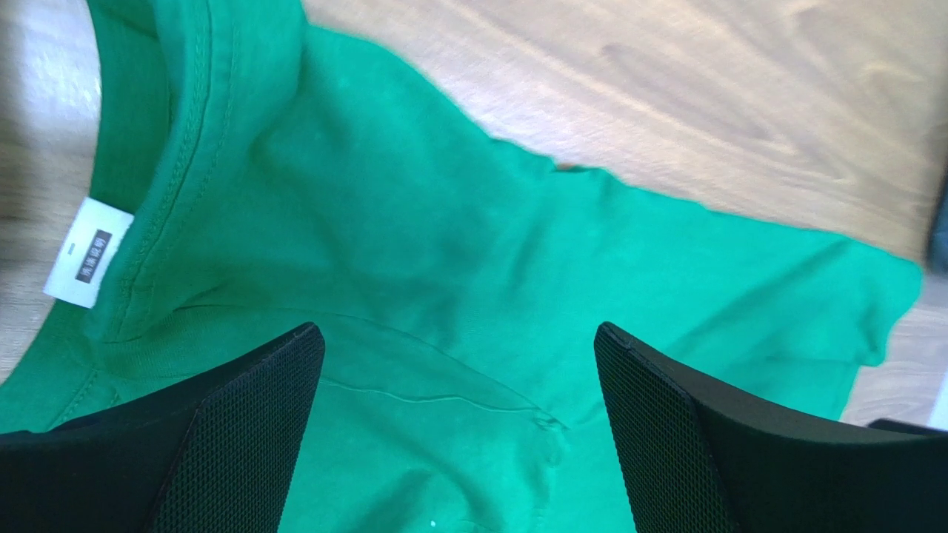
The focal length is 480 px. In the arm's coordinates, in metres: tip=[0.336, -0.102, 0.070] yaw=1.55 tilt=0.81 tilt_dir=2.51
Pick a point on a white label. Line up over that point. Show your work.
White label: pixel (87, 250)
Spot straight below the gripper: (390, 291)
Offset right in the image ≈ -0.096 m
Offset up in the image ≈ 0.027 m
Image right, in the arm's axes = (cos(yaw), sin(yaw)) = (cos(1.55), sin(1.55)) = (0.021, 1.000)
Image up, in the arm's axes = (-sin(yaw), cos(yaw)) = (-1.000, 0.021)
Move = offset right × image right + offset up × image up = -0.096 × (0.021, 1.000) + 0.027 × (-1.000, 0.021) = (-0.029, -0.095) m
New position = tip + move = (0.336, -0.102) + (-0.029, -0.095) = (0.307, -0.197) m
Distance to move = √((-0.029)² + (-0.095)²) = 0.099 m
Already lined up (within 0.02 m)? 0.099 ≥ 0.02, so no
